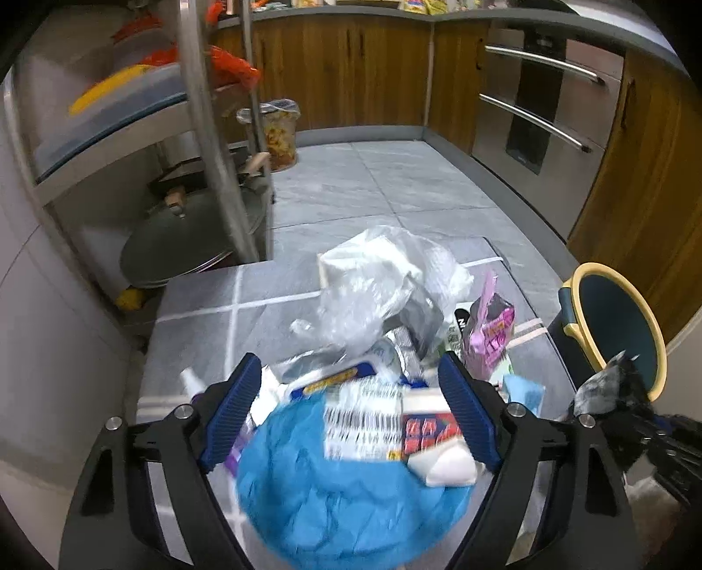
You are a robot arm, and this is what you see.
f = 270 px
From the camera's viewpoint, the farther of the blurred barcode label at (x=364, y=421) and the steel shelf rack at (x=206, y=132) is the steel shelf rack.
The pink snack wrapper at (x=489, y=333) and the blurred barcode label at (x=364, y=421) are 135 mm apart.
The camera depth at the pink snack wrapper at (x=489, y=333) is 220 mm.
The blue plastic bag at (x=351, y=504) sits 144 mm from the camera.
Between the steel shelf rack at (x=206, y=132) and the blue plastic bag at (x=351, y=504), the distance is 387 mm.
Subtracting the depth of the point at (x=483, y=426) from that of the point at (x=170, y=287) gives 282 mm.
